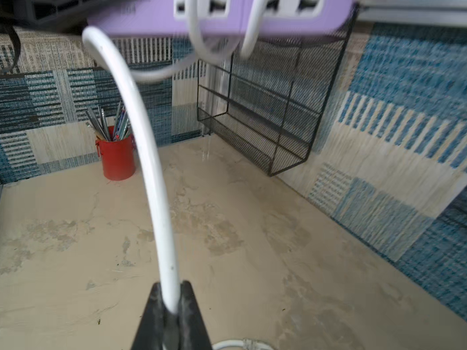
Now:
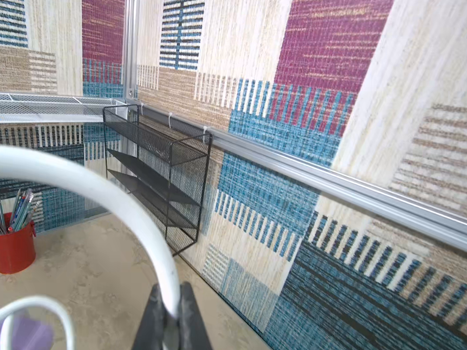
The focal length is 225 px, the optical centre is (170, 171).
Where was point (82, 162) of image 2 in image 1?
[171, 81]
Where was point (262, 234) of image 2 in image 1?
[420, 141]
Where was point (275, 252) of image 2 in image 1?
[442, 162]
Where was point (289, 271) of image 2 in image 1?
[465, 187]
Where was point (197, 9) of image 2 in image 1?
out of view
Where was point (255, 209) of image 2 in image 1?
[415, 108]
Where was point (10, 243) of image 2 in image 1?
[115, 152]
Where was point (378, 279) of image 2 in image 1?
out of view
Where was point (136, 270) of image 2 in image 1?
[233, 188]
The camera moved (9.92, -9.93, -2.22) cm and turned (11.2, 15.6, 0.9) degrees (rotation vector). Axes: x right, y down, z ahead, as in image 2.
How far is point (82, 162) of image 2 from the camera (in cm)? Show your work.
In image 1: (171, 81)
Lens distortion: small, but non-square pixels can throw off triangulation
Estimated depth ≈ 79.6 cm
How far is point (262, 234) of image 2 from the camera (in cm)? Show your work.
In image 1: (420, 141)
Lens distortion: small
With the camera's turn undone = (420, 141) rotated by (-11.2, -15.6, -0.9) degrees = (312, 184)
Parallax in x = 312 − 262 = 50 px
Pixels from centre = 312 − 170 = 142 px
Depth = (focal length × move right − pixels from centre × move ahead) / parallax = (225 × 9.92 − 142 × (-2.22)) / 50 = (2232 − (-315.24)) / 50 = 2547.24 / 50 = 50.9 cm
